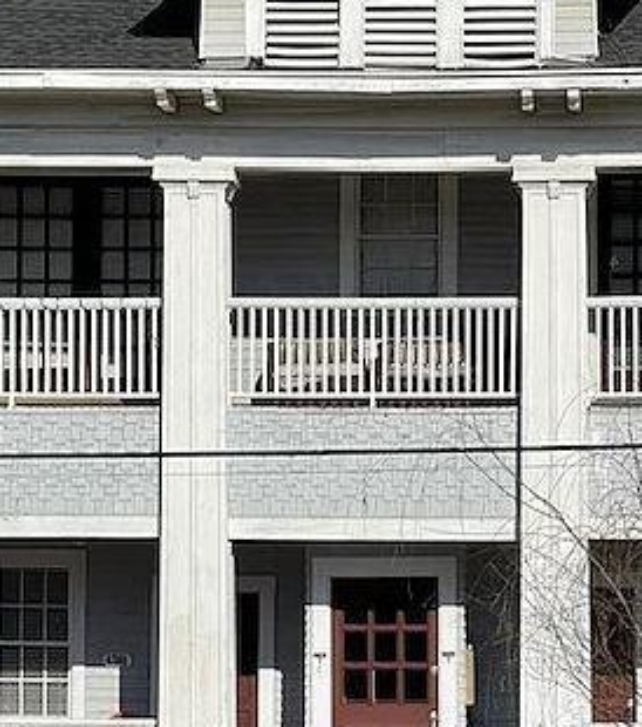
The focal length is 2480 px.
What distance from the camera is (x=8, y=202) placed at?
2412cm

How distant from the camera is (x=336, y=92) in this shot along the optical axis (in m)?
21.8

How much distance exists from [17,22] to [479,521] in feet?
21.1

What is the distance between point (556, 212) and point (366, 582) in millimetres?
4048

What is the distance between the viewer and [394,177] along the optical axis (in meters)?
23.8

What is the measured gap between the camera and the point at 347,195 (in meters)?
23.7

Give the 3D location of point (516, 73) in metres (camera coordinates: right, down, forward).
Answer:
(1.72, -2.54, 21.78)

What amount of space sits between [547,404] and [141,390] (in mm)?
3719

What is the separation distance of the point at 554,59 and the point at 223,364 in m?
4.00

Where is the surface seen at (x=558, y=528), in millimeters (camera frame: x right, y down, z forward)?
(2081, 1445, 21666)

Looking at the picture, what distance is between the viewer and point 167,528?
873 inches

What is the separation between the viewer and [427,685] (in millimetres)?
23203

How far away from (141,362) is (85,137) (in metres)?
2.10

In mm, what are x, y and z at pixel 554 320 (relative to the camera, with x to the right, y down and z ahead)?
(2069, -385, 22007)

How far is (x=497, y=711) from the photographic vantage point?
23.6 meters

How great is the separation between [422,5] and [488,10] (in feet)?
1.95

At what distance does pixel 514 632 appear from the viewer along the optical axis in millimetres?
22628

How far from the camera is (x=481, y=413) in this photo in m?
22.4
